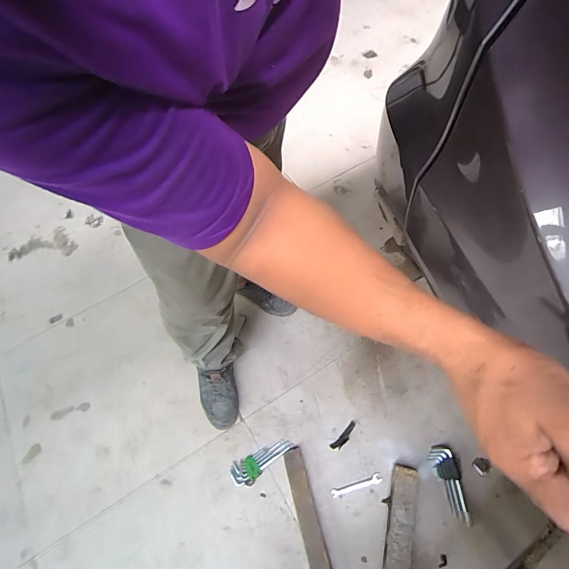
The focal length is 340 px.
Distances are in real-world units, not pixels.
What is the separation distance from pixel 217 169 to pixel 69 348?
1.01m

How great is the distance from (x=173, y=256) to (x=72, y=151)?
1.198 feet

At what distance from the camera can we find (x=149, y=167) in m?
0.20

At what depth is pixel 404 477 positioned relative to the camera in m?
0.83

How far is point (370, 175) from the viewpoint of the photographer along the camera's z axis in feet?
4.57

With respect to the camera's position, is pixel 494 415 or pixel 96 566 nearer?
pixel 494 415

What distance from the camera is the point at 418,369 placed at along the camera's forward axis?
0.96 m

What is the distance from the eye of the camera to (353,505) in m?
0.83

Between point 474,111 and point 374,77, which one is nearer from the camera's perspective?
point 474,111

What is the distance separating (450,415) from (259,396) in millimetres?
520

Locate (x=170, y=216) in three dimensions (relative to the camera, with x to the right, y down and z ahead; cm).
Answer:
(-8.0, -4.8, 23.9)

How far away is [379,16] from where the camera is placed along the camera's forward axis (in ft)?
5.94

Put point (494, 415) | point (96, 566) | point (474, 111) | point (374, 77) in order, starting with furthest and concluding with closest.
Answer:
point (374, 77) > point (96, 566) > point (474, 111) > point (494, 415)

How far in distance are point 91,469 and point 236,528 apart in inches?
15.91

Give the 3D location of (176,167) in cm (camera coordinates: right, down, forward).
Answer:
(-6.9, -7.5, 21.8)

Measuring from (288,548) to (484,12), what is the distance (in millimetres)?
1010

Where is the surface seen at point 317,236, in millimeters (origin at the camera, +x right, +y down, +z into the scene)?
(28, -40, 284)

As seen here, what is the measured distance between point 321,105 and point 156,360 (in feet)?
4.05

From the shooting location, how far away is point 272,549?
0.80 metres

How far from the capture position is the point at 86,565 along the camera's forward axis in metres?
0.76

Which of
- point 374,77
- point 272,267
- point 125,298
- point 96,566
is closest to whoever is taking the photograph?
point 272,267

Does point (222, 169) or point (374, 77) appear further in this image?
point (374, 77)

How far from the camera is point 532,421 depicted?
213mm
